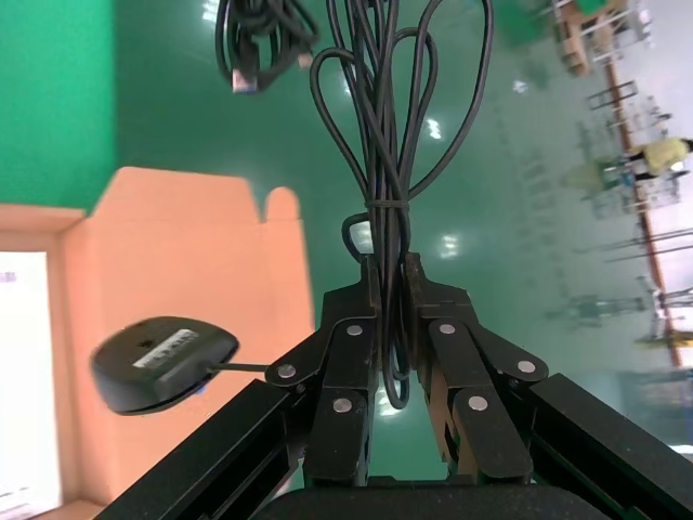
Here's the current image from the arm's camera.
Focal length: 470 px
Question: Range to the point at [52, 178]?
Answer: 16.4 inches

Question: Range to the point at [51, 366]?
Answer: 15.1 inches

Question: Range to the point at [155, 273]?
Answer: 16.1 inches

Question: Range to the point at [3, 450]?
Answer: 13.8 inches

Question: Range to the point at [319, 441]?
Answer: 3.1 inches

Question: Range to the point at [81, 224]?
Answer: 15.4 inches

